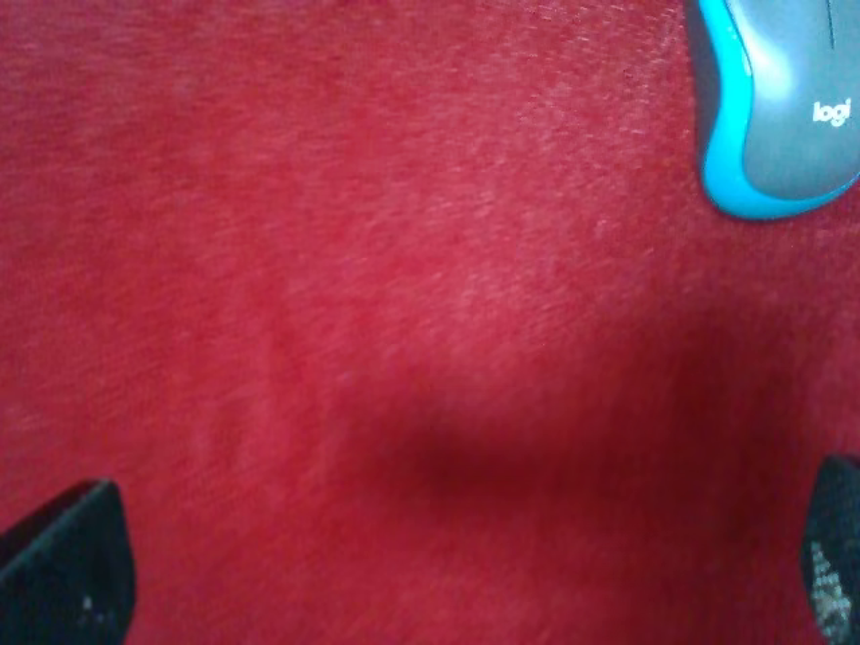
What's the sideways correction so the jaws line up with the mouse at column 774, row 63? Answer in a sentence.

Centering the tool tip on the mouse at column 774, row 63 calls for a sideways translation of 8.7cm right.

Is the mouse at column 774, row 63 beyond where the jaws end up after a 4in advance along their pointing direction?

yes

